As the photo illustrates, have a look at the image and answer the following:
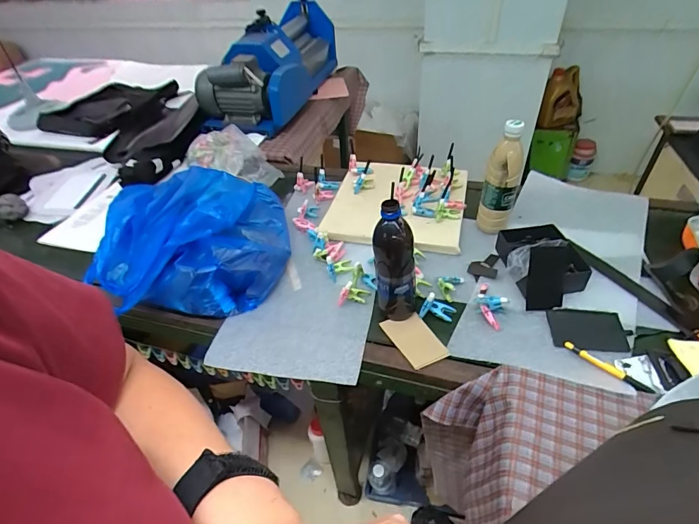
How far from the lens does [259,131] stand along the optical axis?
45.97 inches

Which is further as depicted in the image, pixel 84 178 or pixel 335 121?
pixel 335 121

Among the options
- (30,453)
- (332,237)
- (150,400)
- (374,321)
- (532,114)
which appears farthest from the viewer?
(532,114)

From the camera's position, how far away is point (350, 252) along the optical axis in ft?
2.752

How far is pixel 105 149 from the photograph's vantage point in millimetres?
1226

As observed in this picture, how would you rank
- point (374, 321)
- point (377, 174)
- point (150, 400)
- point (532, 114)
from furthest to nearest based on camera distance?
point (532, 114) → point (377, 174) → point (374, 321) → point (150, 400)

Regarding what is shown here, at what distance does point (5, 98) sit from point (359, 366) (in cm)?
168.7

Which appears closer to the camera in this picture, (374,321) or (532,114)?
(374,321)

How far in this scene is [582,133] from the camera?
2.345 metres

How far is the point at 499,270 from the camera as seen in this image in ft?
2.470

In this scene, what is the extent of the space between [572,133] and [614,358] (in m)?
2.009

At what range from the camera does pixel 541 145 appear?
2269 mm

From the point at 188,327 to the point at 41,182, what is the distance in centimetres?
78.3

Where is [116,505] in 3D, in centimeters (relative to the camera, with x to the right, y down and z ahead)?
(-9.3, 9.7, 15.9)

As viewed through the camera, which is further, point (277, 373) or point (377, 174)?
point (377, 174)

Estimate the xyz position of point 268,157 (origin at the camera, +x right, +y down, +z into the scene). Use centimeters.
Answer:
(-23.0, -29.6, 112.8)

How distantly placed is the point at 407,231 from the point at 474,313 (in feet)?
0.642

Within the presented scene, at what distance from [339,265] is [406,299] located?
18.2cm

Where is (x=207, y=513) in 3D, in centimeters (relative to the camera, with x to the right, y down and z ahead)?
(-7.2, 12.8, 20.2)

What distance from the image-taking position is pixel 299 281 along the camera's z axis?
0.762 metres

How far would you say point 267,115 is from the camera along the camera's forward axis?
3.760ft

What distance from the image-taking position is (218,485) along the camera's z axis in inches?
8.44

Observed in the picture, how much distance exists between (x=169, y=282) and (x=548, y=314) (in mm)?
647
